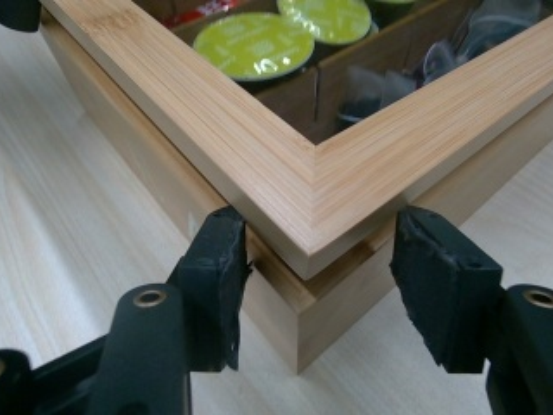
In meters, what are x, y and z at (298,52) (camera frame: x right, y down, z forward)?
(0.009, -0.066, 0.160)

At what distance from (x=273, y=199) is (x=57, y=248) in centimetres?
16.7

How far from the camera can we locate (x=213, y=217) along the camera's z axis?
92 mm

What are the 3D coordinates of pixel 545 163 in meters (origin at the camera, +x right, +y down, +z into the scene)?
(0.167, -0.027, 0.226)

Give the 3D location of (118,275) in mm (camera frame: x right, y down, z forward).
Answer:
(-80, 34, 192)

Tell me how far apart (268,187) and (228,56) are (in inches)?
3.73

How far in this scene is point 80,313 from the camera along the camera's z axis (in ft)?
0.592

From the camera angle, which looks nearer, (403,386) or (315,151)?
(315,151)

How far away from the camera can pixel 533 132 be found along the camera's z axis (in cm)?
17.0

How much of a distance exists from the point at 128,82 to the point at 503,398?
0.130 metres

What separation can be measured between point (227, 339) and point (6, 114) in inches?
11.10

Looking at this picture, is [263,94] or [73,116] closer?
[263,94]

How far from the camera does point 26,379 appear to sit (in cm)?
5.7

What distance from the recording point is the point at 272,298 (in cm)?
9.9

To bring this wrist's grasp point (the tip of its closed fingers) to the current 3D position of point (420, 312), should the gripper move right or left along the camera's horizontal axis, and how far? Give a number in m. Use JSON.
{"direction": "right", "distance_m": 0.020}

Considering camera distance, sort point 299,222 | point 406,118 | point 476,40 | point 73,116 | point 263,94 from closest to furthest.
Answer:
point 299,222 → point 406,118 → point 263,94 → point 476,40 → point 73,116

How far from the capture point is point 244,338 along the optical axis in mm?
171

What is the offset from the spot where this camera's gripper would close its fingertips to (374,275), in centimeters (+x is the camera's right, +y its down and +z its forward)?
(2.0, 1.6, 1.0)

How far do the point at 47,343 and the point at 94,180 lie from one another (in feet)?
0.319

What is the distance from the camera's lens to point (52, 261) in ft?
0.649

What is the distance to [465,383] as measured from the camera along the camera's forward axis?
6.12 inches

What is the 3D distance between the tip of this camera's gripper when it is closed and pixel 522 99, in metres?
0.075

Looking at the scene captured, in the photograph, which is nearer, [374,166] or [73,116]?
[374,166]

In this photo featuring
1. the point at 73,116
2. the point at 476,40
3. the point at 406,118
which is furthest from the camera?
the point at 73,116

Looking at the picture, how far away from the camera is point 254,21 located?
175mm

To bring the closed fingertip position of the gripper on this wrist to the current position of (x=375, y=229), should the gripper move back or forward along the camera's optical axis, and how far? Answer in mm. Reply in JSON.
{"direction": "back", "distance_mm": 21}

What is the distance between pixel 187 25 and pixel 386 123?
13.6cm
